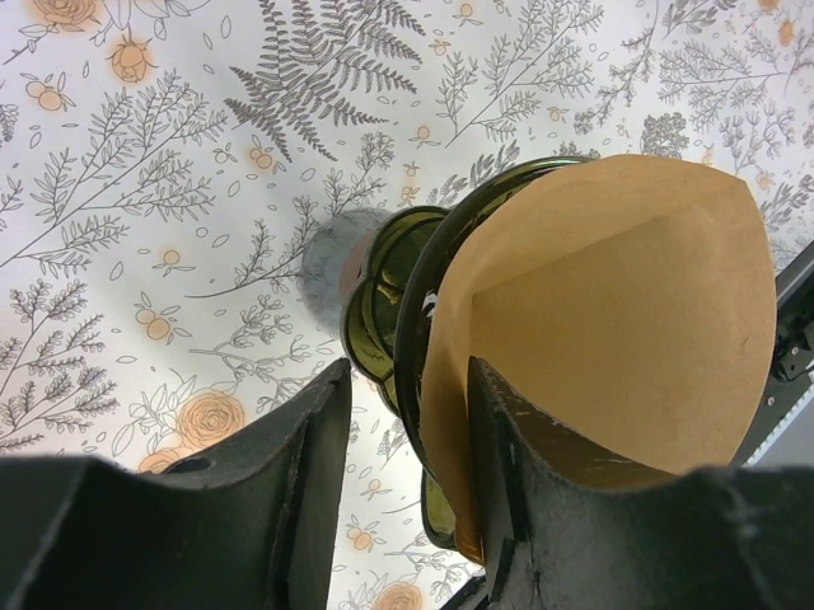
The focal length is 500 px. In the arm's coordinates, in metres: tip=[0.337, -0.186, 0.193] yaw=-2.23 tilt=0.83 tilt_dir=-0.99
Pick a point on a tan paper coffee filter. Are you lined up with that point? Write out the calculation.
Tan paper coffee filter: pixel (614, 291)
Spot straight below the gripper: (407, 372)
Error right in the picture ≈ 0.068 m
Error up in the picture ≈ 0.023 m
Picture right, in the arm's axes = (cos(yaw), sin(yaw)) = (cos(-2.23), sin(-2.23)) = (-0.612, -0.790)
Picture up, in the arm's axes = (-sin(yaw), cos(yaw)) = (0.790, -0.612)
Move = error right · picture right + error up · picture up = 0.068 · (-0.612, -0.790) + 0.023 · (0.790, -0.612) = (-0.023, -0.068) m
Goal = tip + move = (0.337, -0.186) + (-0.023, -0.068) = (0.314, -0.254) m
Length of the move = √((-0.023)² + (-0.068)²) = 0.072 m
Lined up (within 0.02 m)? 0.072 ≥ 0.02, so no
